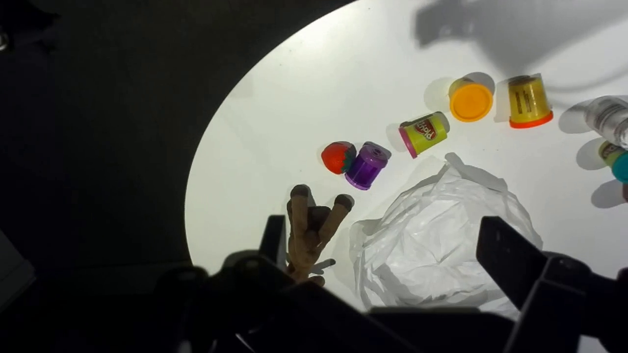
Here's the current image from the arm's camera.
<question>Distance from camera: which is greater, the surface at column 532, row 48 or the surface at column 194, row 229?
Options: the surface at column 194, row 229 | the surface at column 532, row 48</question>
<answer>the surface at column 194, row 229</answer>
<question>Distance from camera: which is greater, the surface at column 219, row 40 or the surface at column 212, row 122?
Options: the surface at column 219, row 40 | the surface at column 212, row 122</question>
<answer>the surface at column 219, row 40</answer>
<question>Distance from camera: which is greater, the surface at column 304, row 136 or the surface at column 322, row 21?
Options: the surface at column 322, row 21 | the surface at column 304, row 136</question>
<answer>the surface at column 304, row 136</answer>
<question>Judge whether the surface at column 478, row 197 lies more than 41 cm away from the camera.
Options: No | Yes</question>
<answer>Yes</answer>
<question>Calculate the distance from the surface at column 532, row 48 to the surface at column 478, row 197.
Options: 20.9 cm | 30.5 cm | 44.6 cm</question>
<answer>20.9 cm</answer>
